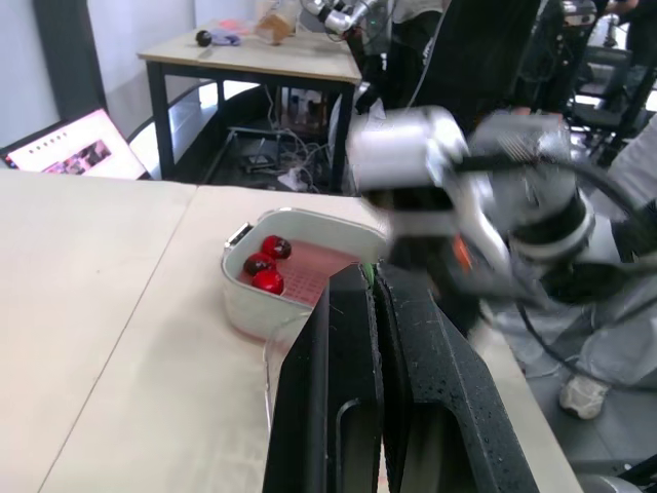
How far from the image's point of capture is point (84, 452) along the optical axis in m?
0.286

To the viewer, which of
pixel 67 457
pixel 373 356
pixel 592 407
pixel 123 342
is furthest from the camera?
pixel 592 407

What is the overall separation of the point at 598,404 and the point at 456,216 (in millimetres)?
1424

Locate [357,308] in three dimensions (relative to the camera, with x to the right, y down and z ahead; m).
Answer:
(0.005, 0.011, 0.072)

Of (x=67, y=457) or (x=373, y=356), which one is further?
(x=67, y=457)

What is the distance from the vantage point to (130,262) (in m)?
0.470

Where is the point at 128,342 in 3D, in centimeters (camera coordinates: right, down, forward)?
(-18.9, 9.0, 37.2)

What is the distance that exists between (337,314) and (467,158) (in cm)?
12.2

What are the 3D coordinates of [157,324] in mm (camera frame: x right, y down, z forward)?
(-171, 77, 394)

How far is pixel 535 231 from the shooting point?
242 mm

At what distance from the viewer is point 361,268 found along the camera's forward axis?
85 millimetres

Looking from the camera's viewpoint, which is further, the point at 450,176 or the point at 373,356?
the point at 450,176

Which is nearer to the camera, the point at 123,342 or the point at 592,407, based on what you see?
the point at 123,342

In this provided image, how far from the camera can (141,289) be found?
0.433 meters

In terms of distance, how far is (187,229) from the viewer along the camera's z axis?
533 millimetres

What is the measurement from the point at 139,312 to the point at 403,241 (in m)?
0.314

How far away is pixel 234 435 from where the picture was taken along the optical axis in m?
0.306

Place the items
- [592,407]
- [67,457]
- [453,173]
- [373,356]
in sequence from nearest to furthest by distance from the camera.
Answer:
[373,356] < [453,173] < [67,457] < [592,407]

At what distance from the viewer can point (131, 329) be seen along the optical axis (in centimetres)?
38.5

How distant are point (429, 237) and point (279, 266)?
0.835ft

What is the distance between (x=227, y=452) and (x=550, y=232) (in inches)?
10.62

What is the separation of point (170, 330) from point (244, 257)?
0.099m

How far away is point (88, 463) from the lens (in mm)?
280
